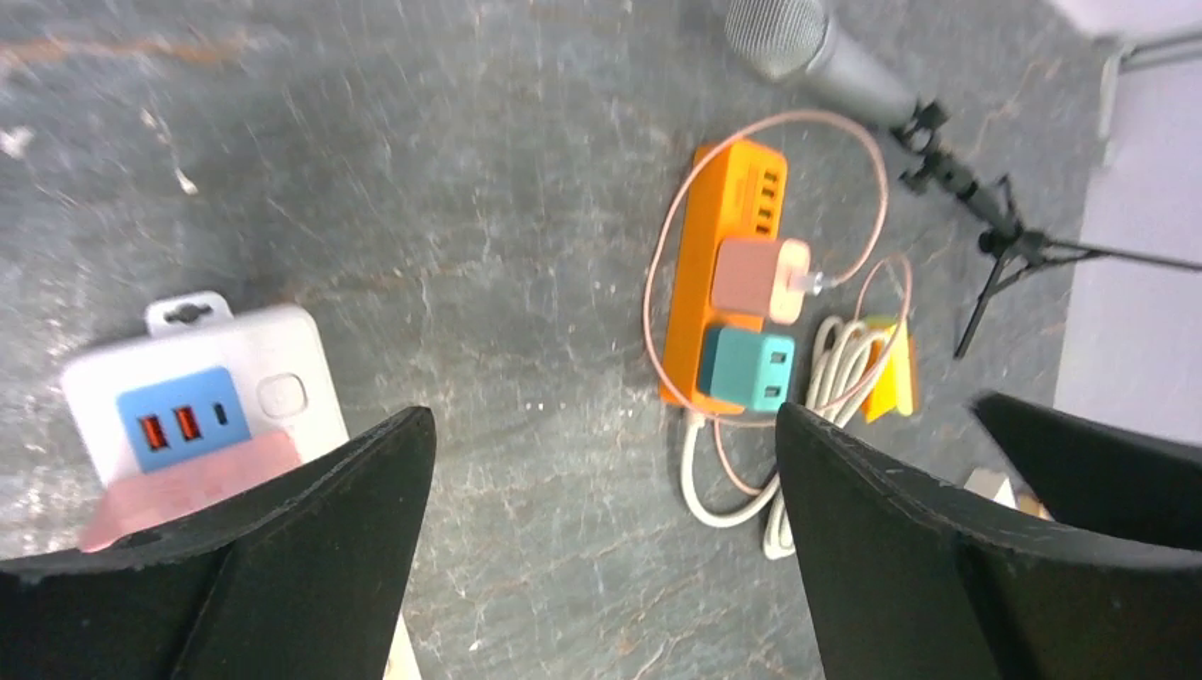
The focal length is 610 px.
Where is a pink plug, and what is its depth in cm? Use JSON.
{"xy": [761, 268], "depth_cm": 32.4}
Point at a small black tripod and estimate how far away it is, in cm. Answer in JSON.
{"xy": [1012, 244], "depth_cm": 50.5}
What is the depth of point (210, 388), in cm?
21.7
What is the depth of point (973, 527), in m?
0.076
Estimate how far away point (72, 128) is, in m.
0.211
